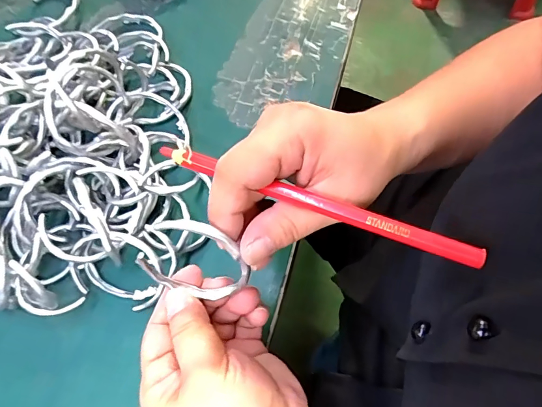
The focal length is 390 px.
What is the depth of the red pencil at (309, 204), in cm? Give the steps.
Edges: (161, 150), (485, 261)
Actual span across the line of sight: about 16.5 cm
Span in the image = sqrt((485 - 161)^2 + (261 - 150)^2) = 342 px
Distance from the camera = focal length * actual span / span in the image = 390 * 16.5 / 342 = 18.8 cm
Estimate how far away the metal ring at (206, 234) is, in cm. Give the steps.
Edges: (142, 252), (245, 285)
Actual span across the line of sight: about 5.6 cm
Span in the image = sqrt((245 - 142)^2 + (285 - 252)^2) = 108 px
Distance from the camera = focal length * actual span / span in the image = 390 * 5.6 / 108 = 20.2 cm
